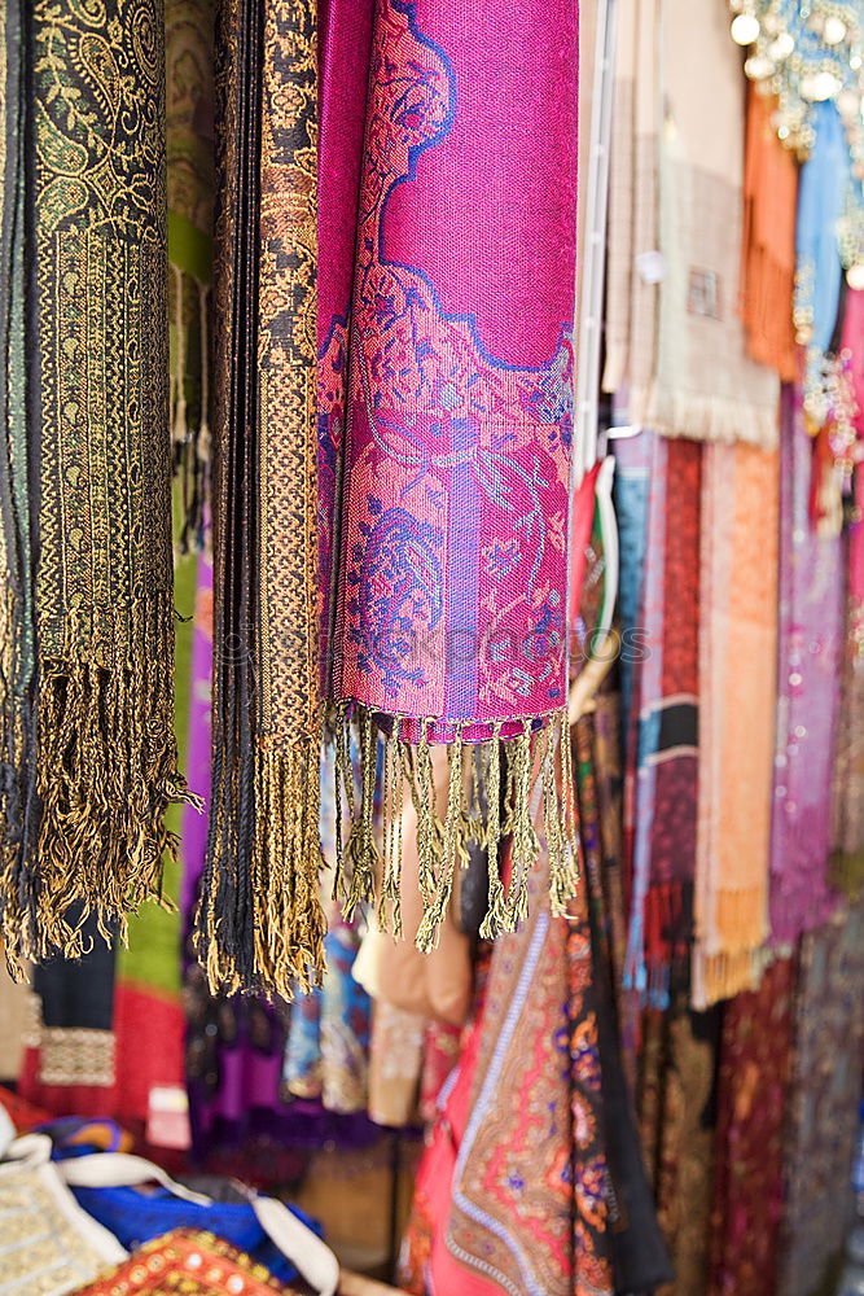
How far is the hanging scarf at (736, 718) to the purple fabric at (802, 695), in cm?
20.1 cm
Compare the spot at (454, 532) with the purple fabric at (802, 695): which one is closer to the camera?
the spot at (454, 532)
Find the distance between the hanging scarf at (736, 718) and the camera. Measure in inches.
66.5 in
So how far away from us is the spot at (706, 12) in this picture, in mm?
1547 mm
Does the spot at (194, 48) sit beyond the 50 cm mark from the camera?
yes
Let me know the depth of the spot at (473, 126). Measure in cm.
94.7 cm
